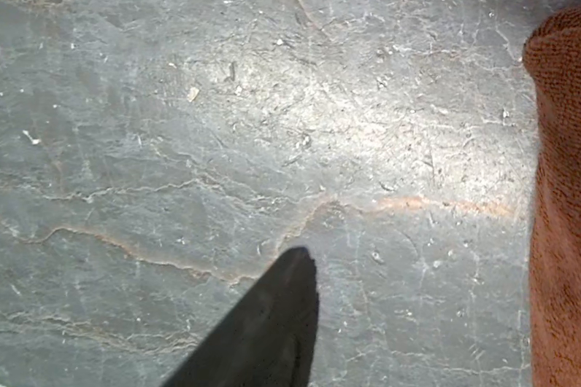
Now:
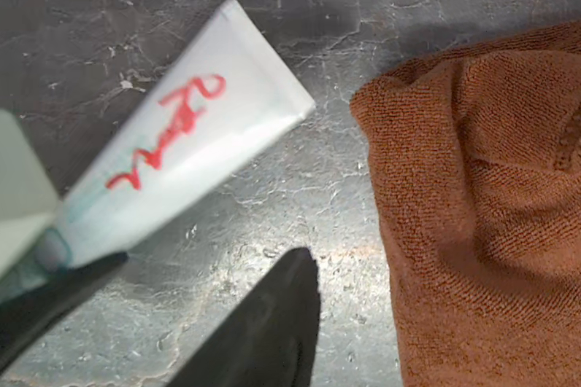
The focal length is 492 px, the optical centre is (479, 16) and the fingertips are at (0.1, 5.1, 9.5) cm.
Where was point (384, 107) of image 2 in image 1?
out of view
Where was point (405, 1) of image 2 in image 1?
out of view
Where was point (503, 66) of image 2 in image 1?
out of view
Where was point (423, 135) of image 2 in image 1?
out of view
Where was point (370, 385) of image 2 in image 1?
[477, 345]
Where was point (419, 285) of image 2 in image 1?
out of view
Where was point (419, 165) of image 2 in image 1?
out of view
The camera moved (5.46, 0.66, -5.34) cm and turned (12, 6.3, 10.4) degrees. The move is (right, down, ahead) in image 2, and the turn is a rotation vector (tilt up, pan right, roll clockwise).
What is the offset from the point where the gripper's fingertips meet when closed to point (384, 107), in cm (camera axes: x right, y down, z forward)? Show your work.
Same point in image 1: out of view, so can't triangulate
Estimated depth ≈ 18.3 cm
Right of the camera ≈ -3.5 cm
Down from the camera ≈ 3.2 cm
From the fingertips = (right, down, depth) − fingertips = (-3.5, 3.2, 18.3) − (0.1, 5.1, 9.5) = (-3.6, -1.9, 8.8) cm
If I closed now, would that point be between the fingertips? no
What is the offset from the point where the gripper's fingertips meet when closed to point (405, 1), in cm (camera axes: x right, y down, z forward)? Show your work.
Same point in image 1: out of view, so can't triangulate
Estimated depth ≈ 23.0 cm
Right of the camera = (x − centre x) × depth ÷ focal length = (405 − 479) × 23.0 ÷ 492 = -3.5 cm
Down from the camera = (y − centre y) × depth ÷ focal length = (1 − 16) × 23.0 ÷ 492 = -0.7 cm
From the fingertips = (right, down, depth) − fingertips = (-3.5, -0.7, 23.0) − (0.1, 5.1, 9.5) = (-3.6, -5.8, 13.5) cm
If I closed now, would that point be between the fingertips? no
